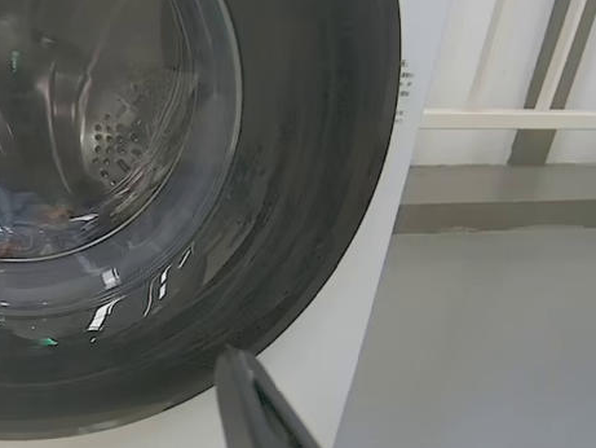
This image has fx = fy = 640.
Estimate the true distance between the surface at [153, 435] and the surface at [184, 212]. 208 millimeters
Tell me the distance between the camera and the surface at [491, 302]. 1234 millimeters
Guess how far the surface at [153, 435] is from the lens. 525 millimeters
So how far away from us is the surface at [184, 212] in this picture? 455 millimeters
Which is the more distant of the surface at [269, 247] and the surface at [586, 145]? the surface at [586, 145]
